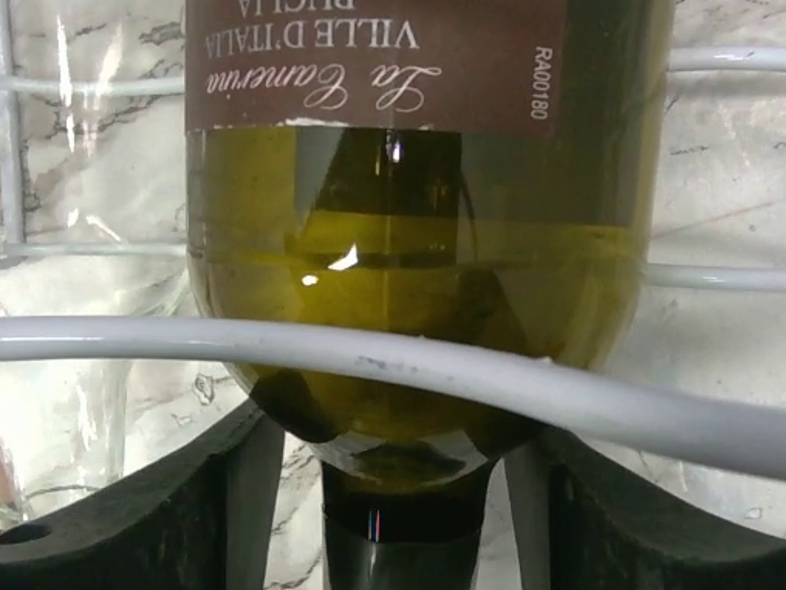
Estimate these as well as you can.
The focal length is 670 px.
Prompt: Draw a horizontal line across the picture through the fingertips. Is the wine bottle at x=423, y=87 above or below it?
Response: above

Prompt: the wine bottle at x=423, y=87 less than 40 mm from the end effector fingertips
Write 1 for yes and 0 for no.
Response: 0

